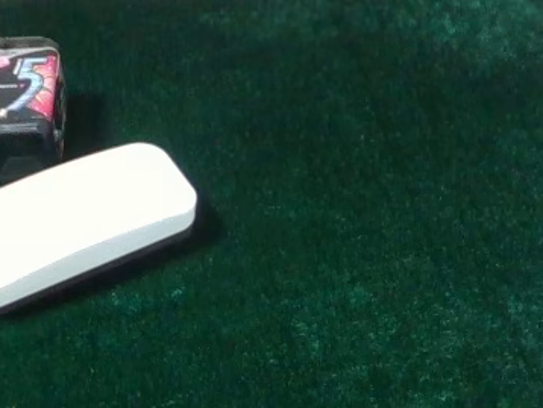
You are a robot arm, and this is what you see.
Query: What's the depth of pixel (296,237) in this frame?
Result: Roughly 510 millimetres.
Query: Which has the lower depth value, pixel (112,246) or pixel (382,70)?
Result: Pixel (112,246).
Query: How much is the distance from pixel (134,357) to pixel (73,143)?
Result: Roughly 169 millimetres.
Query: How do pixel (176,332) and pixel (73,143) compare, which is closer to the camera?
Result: Pixel (176,332).
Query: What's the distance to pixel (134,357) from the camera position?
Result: Roughly 446 millimetres.
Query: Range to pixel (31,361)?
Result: Roughly 441 millimetres.
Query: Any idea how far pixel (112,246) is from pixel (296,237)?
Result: Roughly 102 millimetres.
